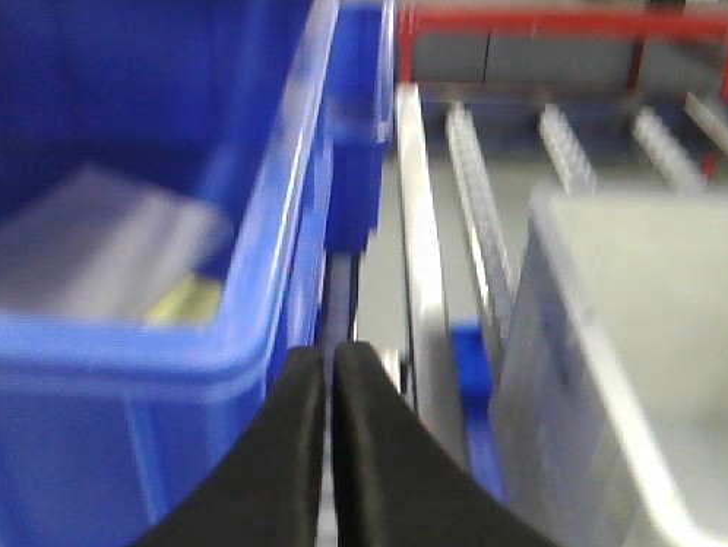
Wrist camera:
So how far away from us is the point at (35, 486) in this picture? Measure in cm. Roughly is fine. Approximately 26 centimeters.
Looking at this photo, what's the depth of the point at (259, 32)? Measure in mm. Approximately 619 millimeters.
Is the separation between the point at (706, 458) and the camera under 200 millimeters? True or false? False.
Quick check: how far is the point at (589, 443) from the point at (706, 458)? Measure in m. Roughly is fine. Approximately 0.25 meters.
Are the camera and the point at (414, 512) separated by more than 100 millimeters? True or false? False.
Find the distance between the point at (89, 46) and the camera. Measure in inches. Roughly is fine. Approximately 25 inches.
